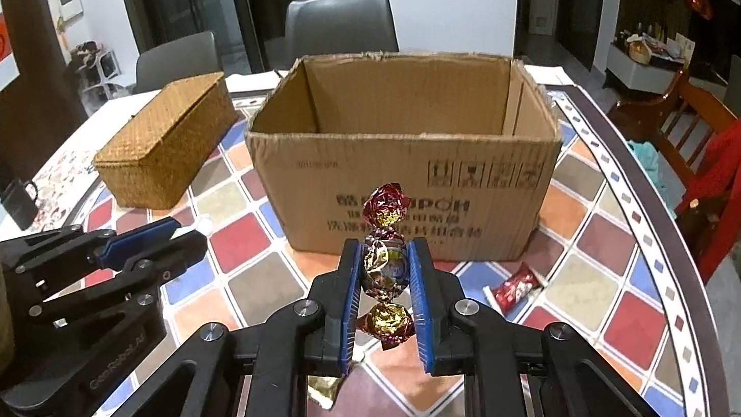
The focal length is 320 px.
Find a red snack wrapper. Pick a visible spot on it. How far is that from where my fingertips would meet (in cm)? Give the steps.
Where the fingertips would meet: pixel (386, 249), depth ≈ 12.9 cm
Red snack wrapper: pixel (386, 206), depth ≈ 12.4 cm
Forward = object depth - fingertip depth = 12.4 - 12.9 = -0.5 cm
Right of the fingertips ≈ 0.0 cm
Down from the fingertips ≈ -1.9 cm
Straight-line distance = √(forward² + right² + down²) = √((-0.5)² + 0.0² + (-1.9)²) = 2.0 cm
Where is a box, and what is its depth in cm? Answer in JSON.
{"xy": [477, 141], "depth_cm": 19.2}
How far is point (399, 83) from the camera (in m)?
0.330
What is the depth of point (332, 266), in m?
0.299
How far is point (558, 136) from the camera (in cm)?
19.1
